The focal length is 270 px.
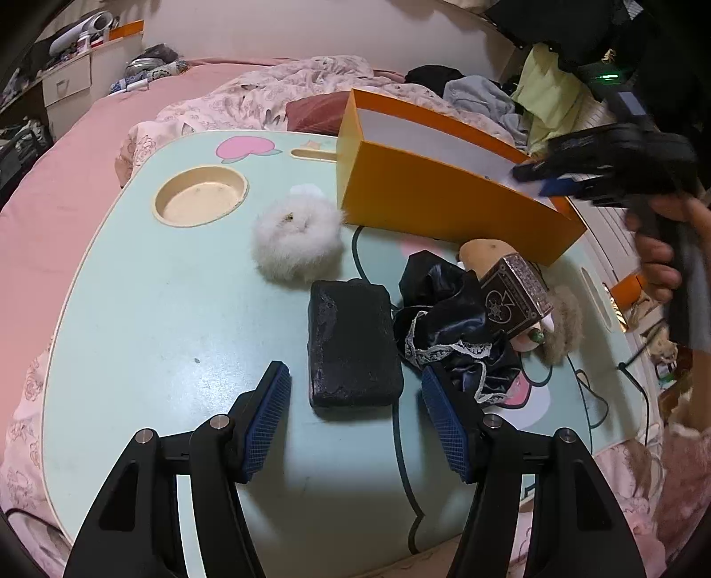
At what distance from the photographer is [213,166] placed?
0.641 ft

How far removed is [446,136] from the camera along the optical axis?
24.4 centimetres

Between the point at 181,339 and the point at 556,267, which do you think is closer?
the point at 181,339

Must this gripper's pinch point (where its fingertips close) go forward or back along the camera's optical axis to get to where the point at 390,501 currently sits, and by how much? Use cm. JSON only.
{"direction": "back", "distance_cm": 2.7}

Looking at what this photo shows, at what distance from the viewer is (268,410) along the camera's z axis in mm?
88

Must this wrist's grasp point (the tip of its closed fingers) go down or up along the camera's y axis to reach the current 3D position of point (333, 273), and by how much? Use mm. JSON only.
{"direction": "up", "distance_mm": 50}

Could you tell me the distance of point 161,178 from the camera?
177mm

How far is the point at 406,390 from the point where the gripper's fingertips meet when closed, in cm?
3.2

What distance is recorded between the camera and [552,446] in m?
0.06

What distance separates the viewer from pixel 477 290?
0.13m

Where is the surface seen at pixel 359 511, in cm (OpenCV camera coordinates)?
(0.3, 9.7, 9.8)

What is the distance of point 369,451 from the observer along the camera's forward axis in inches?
4.55

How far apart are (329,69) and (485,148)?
891 mm

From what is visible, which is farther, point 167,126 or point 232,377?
point 167,126

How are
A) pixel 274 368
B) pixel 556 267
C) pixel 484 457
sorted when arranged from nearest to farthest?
pixel 484 457
pixel 274 368
pixel 556 267

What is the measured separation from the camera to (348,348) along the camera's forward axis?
11.2 cm

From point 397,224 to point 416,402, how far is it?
0.418 ft

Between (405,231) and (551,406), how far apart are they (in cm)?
17.8

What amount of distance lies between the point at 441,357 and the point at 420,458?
2.12 inches

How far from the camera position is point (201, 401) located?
0.11 metres

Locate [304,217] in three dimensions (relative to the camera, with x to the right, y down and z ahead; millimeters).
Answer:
(-28, -46, 148)

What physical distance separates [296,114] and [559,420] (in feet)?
1.63

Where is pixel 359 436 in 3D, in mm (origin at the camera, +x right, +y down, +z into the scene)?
(3, 66, 119)

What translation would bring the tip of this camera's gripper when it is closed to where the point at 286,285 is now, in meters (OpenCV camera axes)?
(-0.038, -0.042, 0.023)

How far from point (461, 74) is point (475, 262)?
50.96 inches

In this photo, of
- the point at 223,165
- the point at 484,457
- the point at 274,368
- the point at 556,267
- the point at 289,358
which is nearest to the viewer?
the point at 484,457
